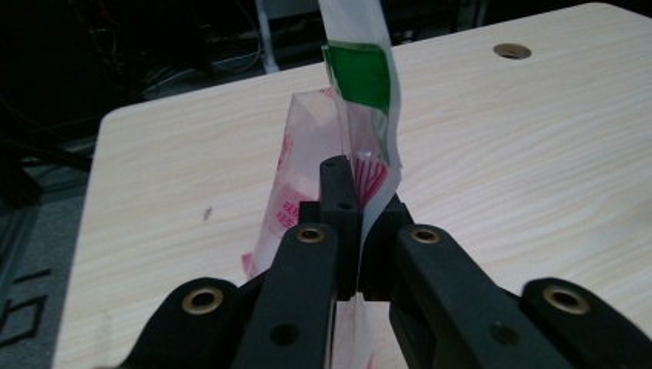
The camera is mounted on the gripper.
Query: From the camera's point of view, is the spot at x=232, y=251 or the spot at x=462, y=71 farther away?
A: the spot at x=462, y=71 B: the spot at x=232, y=251
Result: A
Query: Give me the depth of the spot at x=129, y=311.
A: 2.3 in B: 9.4 in C: 1.1 in D: 4.7 in
Result: B
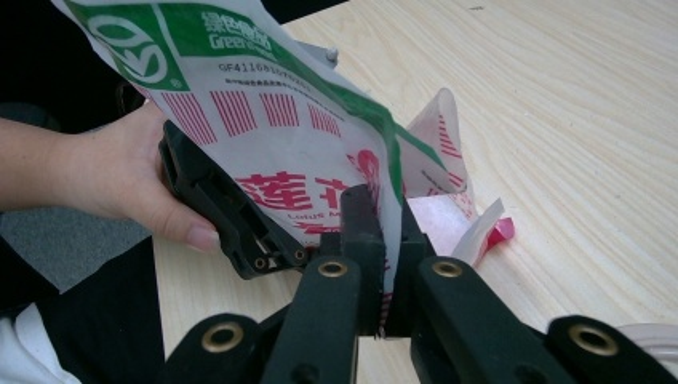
Query: From the camera's point of view, is the spot at x=394, y=181 or the spot at x=141, y=232 farther away?
A: the spot at x=394, y=181 B: the spot at x=141, y=232
Result: B
Query: Give me the depth of the spot at x=296, y=175.
A: 5.2 in B: 1.1 in C: 11.3 in D: 2.4 in
Result: A
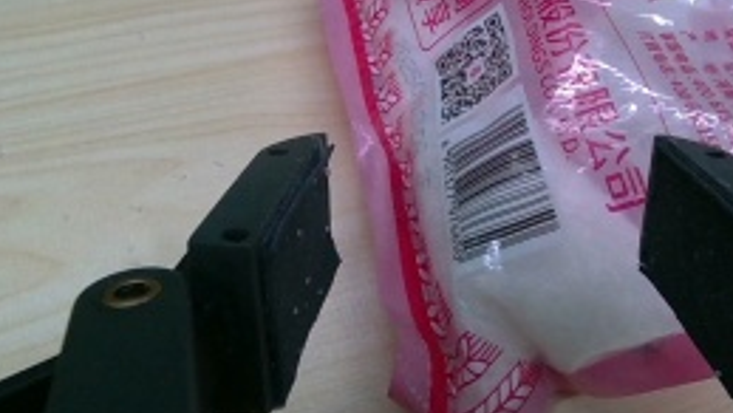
Query: From the camera's point of view, is the spot at x=703, y=281 or the spot at x=573, y=380 farther away?
A: the spot at x=573, y=380 B: the spot at x=703, y=281
Result: A
Query: Give me the depth of the spot at x=666, y=287.
A: 3.6 in B: 5.9 in
Result: A
